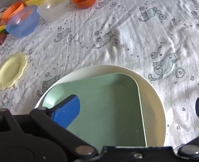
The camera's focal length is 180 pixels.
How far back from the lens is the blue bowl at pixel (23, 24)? roughly 39.6 cm
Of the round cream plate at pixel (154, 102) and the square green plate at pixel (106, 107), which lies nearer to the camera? the round cream plate
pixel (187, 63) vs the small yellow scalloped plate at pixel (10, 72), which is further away the small yellow scalloped plate at pixel (10, 72)
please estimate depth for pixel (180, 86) roughly 21.4 cm
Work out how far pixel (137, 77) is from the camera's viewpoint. roughly 22.7 cm
